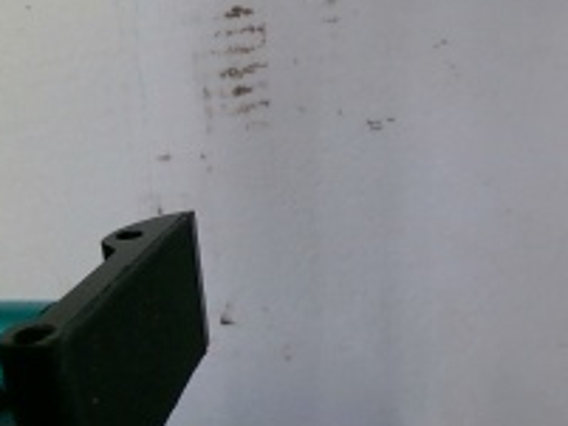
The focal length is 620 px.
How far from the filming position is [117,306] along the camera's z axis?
84 mm

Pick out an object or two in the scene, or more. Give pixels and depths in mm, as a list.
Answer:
- white mat [394, 176]: 347 mm

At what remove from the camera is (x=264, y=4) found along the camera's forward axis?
0.365 meters

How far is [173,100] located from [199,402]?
17.9 cm

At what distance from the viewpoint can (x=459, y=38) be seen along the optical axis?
13.25 inches

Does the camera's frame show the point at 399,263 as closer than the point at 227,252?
Yes

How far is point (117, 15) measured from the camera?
0.388m

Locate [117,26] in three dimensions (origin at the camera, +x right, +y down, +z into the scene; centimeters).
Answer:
(-9.5, -11.0, 38.8)

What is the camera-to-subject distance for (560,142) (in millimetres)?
322

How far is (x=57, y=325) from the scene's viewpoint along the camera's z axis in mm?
75

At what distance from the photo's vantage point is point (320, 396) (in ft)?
1.174

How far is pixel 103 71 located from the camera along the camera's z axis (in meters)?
0.391

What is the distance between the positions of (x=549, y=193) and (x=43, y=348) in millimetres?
307

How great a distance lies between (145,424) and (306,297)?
0.894ft

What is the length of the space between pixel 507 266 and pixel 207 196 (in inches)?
7.03

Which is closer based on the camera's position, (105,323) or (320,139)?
(105,323)

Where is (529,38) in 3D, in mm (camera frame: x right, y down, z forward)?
(137, -98, 327)

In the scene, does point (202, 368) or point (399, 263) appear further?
point (202, 368)
